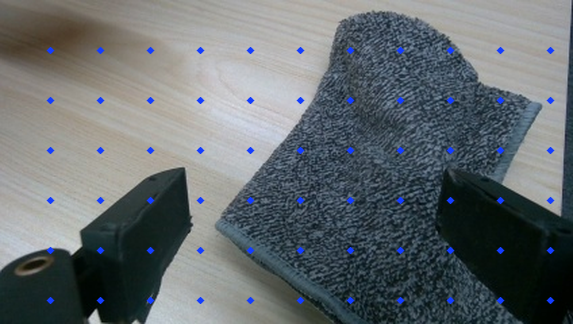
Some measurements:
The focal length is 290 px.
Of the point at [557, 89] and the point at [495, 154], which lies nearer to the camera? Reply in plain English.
Should be the point at [495, 154].
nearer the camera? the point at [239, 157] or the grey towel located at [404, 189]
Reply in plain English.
The grey towel located at [404, 189] sits closer.
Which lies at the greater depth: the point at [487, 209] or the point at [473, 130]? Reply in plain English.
The point at [473, 130] is more distant.
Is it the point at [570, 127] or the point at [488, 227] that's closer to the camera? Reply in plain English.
It looks like the point at [488, 227] is nearer.
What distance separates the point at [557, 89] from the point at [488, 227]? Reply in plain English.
About 6.9 inches.
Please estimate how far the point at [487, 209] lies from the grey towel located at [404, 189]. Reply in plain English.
Straight line: 1.8 inches.
